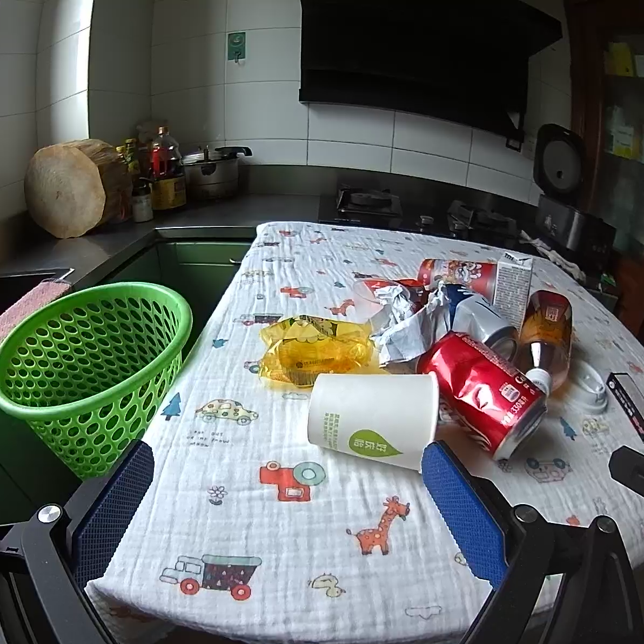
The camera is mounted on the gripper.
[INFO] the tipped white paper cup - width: 6cm.
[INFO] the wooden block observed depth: 70cm.
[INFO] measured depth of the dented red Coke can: 21cm.
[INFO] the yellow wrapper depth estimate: 28cm.
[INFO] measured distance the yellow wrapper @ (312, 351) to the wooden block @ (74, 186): 87cm.
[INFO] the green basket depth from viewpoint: 46cm.
